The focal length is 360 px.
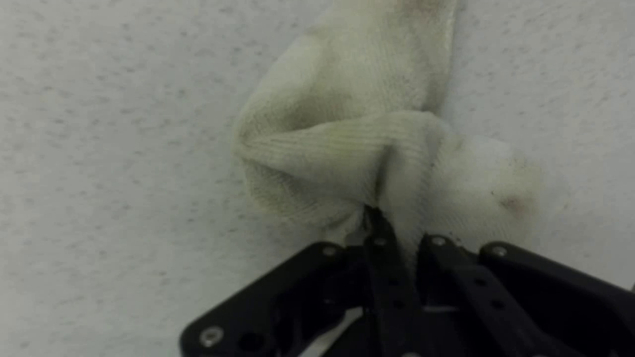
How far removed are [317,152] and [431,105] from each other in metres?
0.065

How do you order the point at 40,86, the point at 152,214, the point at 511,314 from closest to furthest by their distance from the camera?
the point at 511,314 < the point at 40,86 < the point at 152,214

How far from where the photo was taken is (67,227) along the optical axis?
16.5 cm

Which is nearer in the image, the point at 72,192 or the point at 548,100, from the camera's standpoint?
the point at 72,192

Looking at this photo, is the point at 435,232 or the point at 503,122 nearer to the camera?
the point at 435,232

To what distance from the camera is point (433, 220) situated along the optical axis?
16.1 cm

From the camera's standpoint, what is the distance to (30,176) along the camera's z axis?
15.4 centimetres

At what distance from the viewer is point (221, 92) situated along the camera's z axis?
0.527 ft

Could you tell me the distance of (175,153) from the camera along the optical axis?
0.542ft

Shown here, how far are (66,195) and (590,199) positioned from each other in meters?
0.296

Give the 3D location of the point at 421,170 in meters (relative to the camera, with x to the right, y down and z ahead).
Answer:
(0.040, -0.003, 0.141)

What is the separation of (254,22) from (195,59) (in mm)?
30

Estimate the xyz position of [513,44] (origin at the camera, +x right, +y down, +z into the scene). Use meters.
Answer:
(0.099, -0.068, 0.185)

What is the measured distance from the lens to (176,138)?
16.3cm

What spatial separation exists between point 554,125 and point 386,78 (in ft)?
0.385

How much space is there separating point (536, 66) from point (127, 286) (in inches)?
9.40

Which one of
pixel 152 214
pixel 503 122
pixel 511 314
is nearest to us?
pixel 511 314

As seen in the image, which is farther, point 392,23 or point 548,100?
point 548,100

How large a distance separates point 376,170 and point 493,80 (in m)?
0.094

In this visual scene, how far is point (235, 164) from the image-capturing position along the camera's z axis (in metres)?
0.173

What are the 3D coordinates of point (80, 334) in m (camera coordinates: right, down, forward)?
(-0.121, 0.079, 0.185)

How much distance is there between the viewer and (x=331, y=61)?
6.17 inches

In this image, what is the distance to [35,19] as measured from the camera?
136 mm
